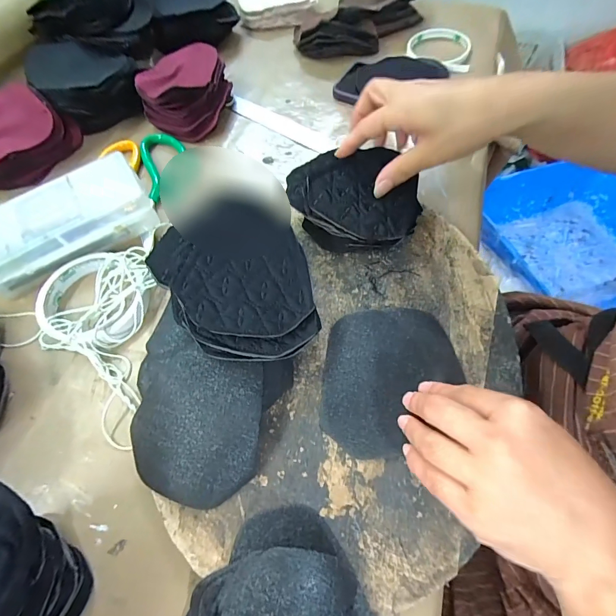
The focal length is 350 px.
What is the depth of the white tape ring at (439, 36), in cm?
50.9
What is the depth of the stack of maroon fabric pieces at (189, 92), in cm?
43.2
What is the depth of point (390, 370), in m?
0.27
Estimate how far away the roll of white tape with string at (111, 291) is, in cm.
31.0
